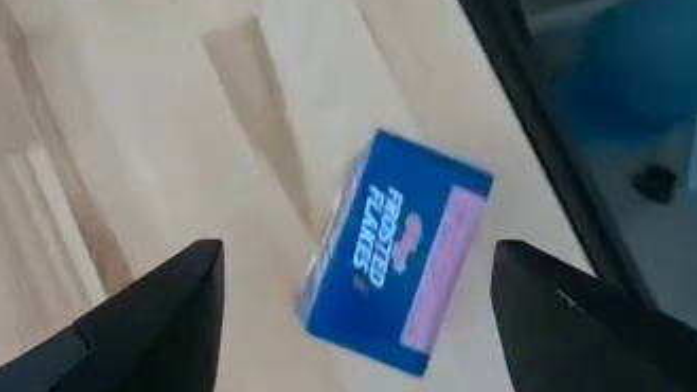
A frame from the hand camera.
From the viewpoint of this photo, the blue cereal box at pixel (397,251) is 23 centimetres away.
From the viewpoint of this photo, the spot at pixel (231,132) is 35 centimetres away.
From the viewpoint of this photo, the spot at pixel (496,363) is 36 centimetres away.
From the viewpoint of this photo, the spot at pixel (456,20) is 37 centimetres away.
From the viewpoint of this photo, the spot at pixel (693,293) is 129 centimetres away.
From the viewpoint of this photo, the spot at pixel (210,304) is 9 centimetres away.
